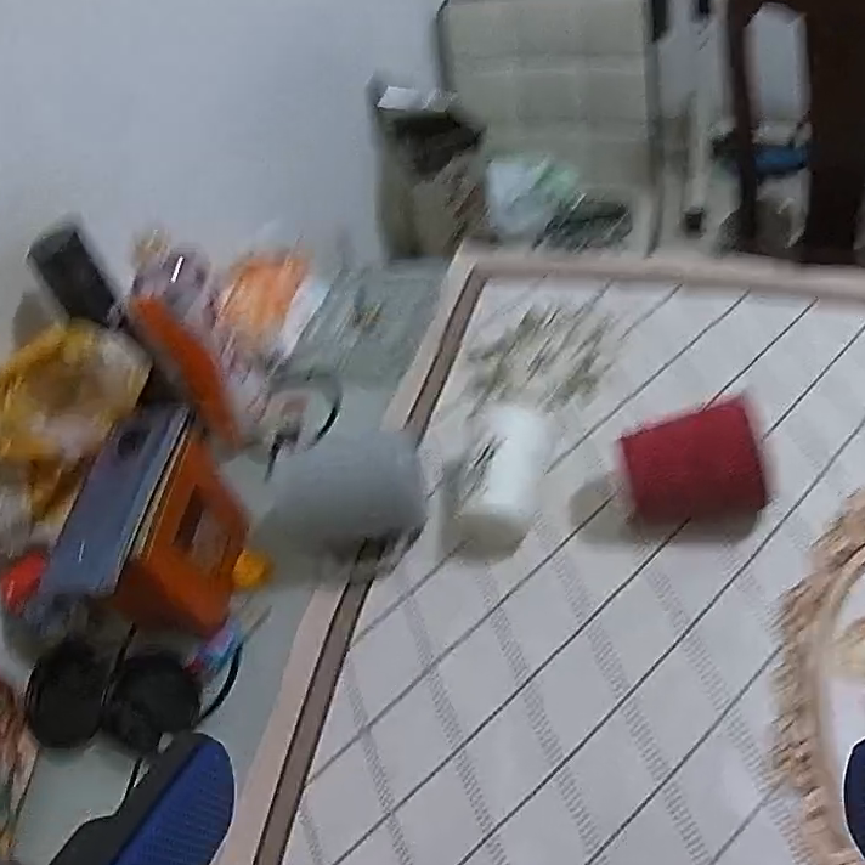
will need to grip the red ribbed paper cup, how wide is it
Roughly is fine. Spell it out. Four inches.
